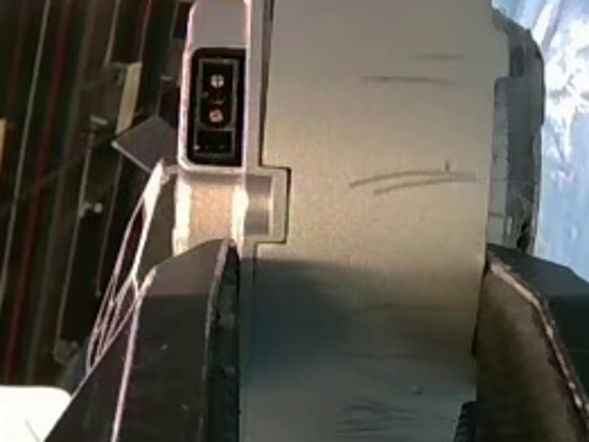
[INFO] the housing @ <375, 98> depth: 3.7 in
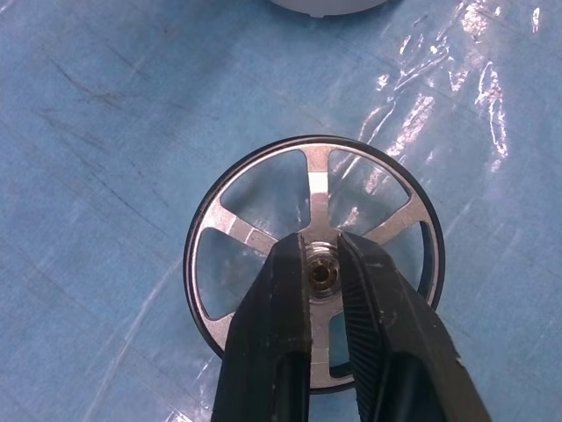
[INFO] the point at <496, 253> depth: 5.1 in
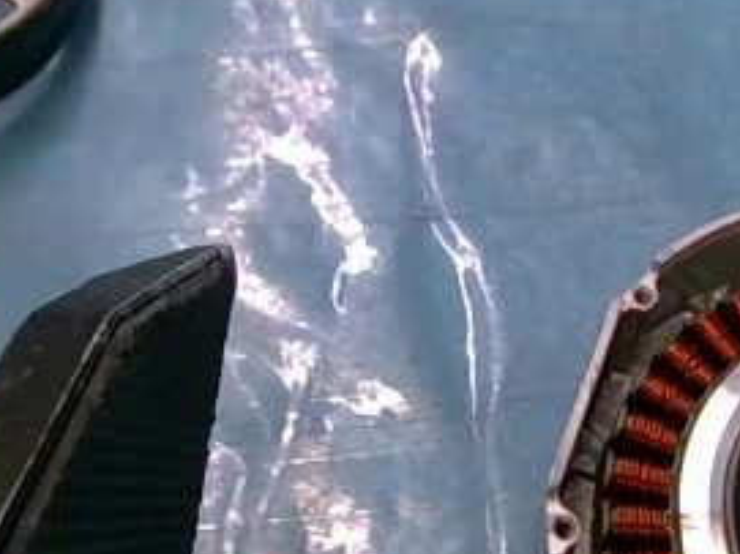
[INFO] the point at <495, 50> depth: 8.0 in
